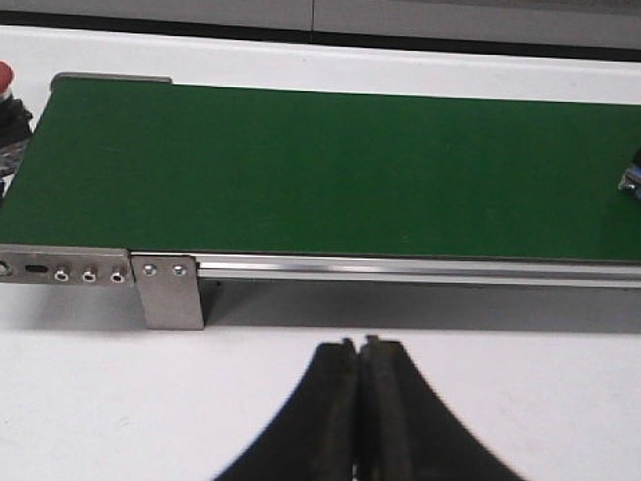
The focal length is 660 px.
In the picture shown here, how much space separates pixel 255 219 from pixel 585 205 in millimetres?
200

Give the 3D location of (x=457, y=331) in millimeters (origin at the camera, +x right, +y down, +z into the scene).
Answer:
(88, 58, 416)

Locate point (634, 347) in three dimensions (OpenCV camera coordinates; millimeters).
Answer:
(201, 69, 414)

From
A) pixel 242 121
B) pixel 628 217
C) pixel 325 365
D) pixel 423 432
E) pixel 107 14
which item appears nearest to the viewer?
pixel 423 432

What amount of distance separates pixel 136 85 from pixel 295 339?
203 mm

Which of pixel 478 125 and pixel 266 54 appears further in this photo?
pixel 266 54

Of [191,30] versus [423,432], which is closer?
[423,432]

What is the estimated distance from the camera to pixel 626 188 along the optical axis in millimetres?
401

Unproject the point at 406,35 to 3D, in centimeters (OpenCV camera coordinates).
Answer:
(8.2, -19.5, 62.2)

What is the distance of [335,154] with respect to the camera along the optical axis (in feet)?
1.367

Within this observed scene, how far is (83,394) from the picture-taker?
377mm

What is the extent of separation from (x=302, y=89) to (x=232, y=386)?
290 millimetres

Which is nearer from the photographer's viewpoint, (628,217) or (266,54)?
(628,217)

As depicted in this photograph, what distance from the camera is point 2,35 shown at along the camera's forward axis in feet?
1.962

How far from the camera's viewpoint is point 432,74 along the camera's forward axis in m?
0.600

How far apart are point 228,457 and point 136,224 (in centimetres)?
13.6

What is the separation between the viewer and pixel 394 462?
8.0 centimetres

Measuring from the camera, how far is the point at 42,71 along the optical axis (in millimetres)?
568

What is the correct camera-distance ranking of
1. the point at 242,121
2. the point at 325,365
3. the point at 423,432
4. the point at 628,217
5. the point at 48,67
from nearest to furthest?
the point at 423,432, the point at 325,365, the point at 628,217, the point at 242,121, the point at 48,67

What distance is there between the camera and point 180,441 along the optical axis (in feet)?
1.187

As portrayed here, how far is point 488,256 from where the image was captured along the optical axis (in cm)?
36.6

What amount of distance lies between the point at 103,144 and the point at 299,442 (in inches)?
14.32

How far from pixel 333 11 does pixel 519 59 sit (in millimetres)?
184
